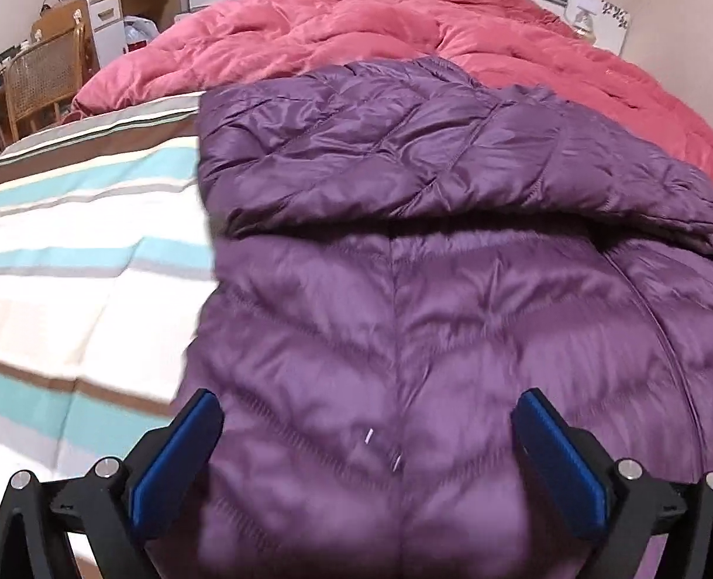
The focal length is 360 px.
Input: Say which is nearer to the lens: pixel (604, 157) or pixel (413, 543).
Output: Pixel (413, 543)
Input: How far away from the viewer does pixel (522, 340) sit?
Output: 12.8 cm
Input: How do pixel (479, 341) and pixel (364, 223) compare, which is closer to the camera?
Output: Pixel (479, 341)
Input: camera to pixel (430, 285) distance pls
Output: 14.6 cm
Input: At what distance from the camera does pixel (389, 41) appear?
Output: 49.8 cm
